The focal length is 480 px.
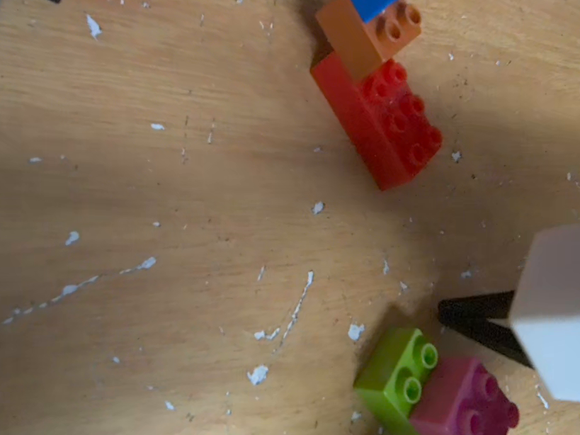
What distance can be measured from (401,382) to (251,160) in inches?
4.10

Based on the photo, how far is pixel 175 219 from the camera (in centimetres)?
17.3

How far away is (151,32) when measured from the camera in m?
0.181

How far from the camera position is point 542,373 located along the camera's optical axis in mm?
121

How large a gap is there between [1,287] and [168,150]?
69 mm

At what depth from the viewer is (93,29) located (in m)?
0.169

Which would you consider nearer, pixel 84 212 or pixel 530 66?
pixel 84 212

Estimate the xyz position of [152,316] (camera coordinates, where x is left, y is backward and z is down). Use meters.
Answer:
(0.047, -0.163, 0.032)

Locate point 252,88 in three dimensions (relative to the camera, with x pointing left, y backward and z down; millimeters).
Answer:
(16, -202, -51)

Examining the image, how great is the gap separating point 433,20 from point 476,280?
0.467 ft

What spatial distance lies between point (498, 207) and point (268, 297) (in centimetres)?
16.5

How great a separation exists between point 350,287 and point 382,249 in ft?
0.090

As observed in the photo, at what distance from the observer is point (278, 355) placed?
0.613ft

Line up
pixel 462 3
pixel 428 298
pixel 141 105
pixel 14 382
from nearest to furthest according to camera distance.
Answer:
pixel 14 382 < pixel 141 105 < pixel 428 298 < pixel 462 3

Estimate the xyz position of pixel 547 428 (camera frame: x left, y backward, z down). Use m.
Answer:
(-0.146, -0.272, 0.112)

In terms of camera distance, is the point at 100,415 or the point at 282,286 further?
the point at 282,286

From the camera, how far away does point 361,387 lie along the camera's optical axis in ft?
0.656

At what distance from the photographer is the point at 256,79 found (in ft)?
0.669

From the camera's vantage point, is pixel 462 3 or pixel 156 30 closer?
pixel 156 30

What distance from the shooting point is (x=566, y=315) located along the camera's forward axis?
109 millimetres

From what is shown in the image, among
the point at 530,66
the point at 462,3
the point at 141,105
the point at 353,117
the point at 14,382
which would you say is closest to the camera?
the point at 14,382

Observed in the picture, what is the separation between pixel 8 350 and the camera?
0.138m

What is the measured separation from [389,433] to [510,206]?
0.154m
